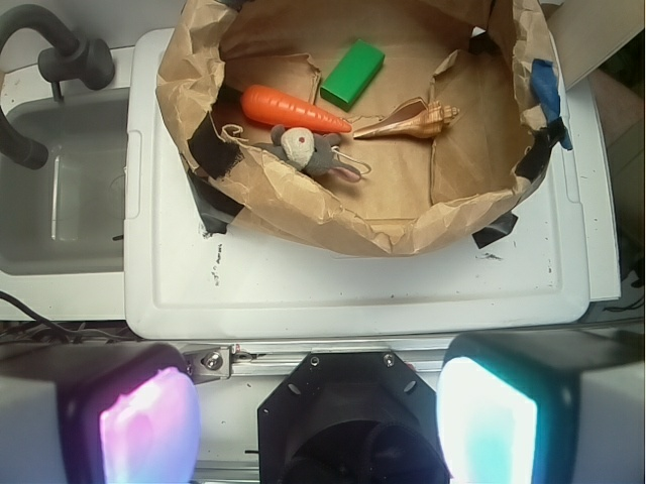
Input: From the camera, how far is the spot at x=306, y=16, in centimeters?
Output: 28.5 centimetres.
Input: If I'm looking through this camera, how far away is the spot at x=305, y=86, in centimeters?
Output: 29.8 centimetres.
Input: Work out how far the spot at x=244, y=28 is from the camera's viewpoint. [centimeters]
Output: 27.8 centimetres.
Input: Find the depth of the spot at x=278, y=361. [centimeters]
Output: 28.4 centimetres.
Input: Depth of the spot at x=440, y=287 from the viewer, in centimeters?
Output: 28.6 centimetres.
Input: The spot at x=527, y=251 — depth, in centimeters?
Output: 28.7 centimetres.
